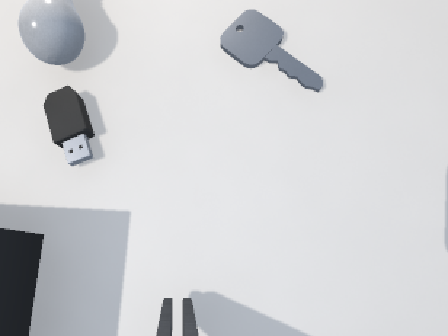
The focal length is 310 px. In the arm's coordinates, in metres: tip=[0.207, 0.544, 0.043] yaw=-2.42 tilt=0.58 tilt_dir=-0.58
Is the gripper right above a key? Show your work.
Key: pixel (265, 47)
Spot straight below the gripper: (181, 302)
Gap right in the picture: about 0.041 m
Gap up in the picture: about 0.120 m
Picture right, in the arm's axes = (cos(yaw), sin(yaw)) = (cos(-2.42), sin(-2.42)) = (-0.751, -0.661)
Picture up, in the arm's axes = (-sin(yaw), cos(yaw)) = (0.661, -0.751)
Move = gap right * picture right + gap up * picture up = 0.041 * (-0.751, -0.661) + 0.120 * (0.661, -0.751) = (0.049, -0.117) m
Goal = tip + move = (0.207, 0.544) + (0.049, -0.117) = (0.256, 0.427) m
Length of the move = sqrt(0.049^2 + (-0.117)^2) = 0.127 m
Lined up (within 0.02 m)? 0.127 >= 0.02, so no
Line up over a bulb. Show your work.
Bulb: pixel (51, 16)
Spot straight below the gripper: (181, 302)
Gap right in the picture: about -0.056 m
Gap up in the picture: about 0.128 m
Picture right, in the arm's axes = (cos(yaw), sin(yaw)) = (cos(-2.42), sin(-2.42)) = (-0.751, -0.661)
Picture up, in the arm's axes = (-sin(yaw), cos(yaw)) = (0.661, -0.751)
Move = gap right * picture right + gap up * picture up = -0.056 * (-0.751, -0.661) + 0.128 * (0.661, -0.751) = (0.127, -0.059) m
Goal = tip + move = (0.207, 0.544) + (0.127, -0.059) = (0.334, 0.485) m
Length of the move = sqrt(0.127^2 + (-0.059)^2) = 0.140 m
Lined up before moving (within 0.02 m)? 0.140 >= 0.02, so no
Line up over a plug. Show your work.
Plug: pixel (69, 124)
Spot straight below the gripper: (181, 302)
Gap right in the picture: about -0.055 m
Gap up in the picture: about 0.084 m
Picture right, in the arm's axes = (cos(yaw), sin(yaw)) = (cos(-2.42), sin(-2.42)) = (-0.751, -0.661)
Picture up, in the arm's axes = (-sin(yaw), cos(yaw)) = (0.661, -0.751)
Move = gap right * picture right + gap up * picture up = -0.055 * (-0.751, -0.661) + 0.084 * (0.661, -0.751) = (0.097, -0.027) m
Goal = tip + move = (0.207, 0.544) + (0.097, -0.027) = (0.304, 0.517) m
Length of the move = sqrt(0.097^2 + (-0.027)^2) = 0.101 m
Lined up before moving (within 0.02 m)? 0.101 >= 0.02, so no
